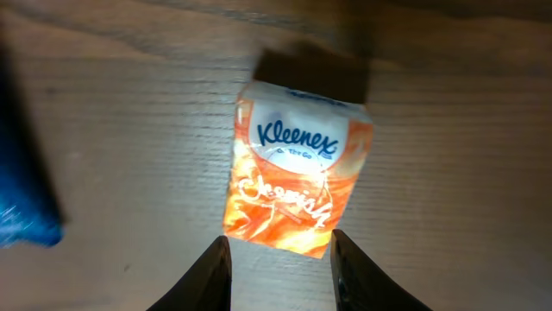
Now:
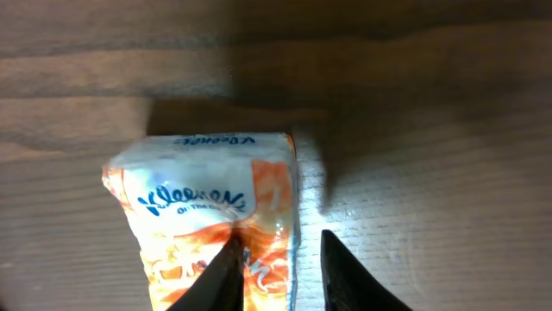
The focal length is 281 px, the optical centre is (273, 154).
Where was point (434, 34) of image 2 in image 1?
[492, 22]
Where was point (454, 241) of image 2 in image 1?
[456, 184]
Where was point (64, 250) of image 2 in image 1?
[134, 148]
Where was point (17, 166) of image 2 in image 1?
[117, 63]
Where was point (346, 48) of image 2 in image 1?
[427, 19]
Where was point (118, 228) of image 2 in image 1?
[192, 135]
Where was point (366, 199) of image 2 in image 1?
[404, 141]
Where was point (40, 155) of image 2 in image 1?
[144, 57]
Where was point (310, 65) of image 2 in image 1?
[397, 26]
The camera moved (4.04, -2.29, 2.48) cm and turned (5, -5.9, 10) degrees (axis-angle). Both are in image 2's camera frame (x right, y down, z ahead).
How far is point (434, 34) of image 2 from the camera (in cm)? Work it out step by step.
Match in image 1: (492, 22)
Lens distortion: small
Without the rotation = (492, 22) rotated by (-5, 5.9, -10) degrees = (505, 2)
Shift in x = 505 - 434 = 71 px
Pixels from centre = 505 - 273 = 232 px
Depth = (focal length · move right - pixels from centre · move ahead) / shift = (281 · 4.04 - 232 · 2.48) / 71 = (1135.24 - 575.36) / 71 = 559.88 / 71 = 7.9 cm
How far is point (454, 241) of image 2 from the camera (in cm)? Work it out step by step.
Match in image 1: (456, 184)
Lens distortion: small
Without the rotation = (456, 184) rotated by (-5, 5.9, -10) degrees = (507, 174)
Shift in y = 174 - 241 = -67 px
Pixels from centre = 174 - 154 = 20 px
Depth = (focal length · move down - pixels from centre · move ahead) / shift = (281 · (-2.29) - 20 · 2.48) / (-67) = (-643.49 - 49.6) / (-67) = -693.09 / (-67) = 10.3 cm
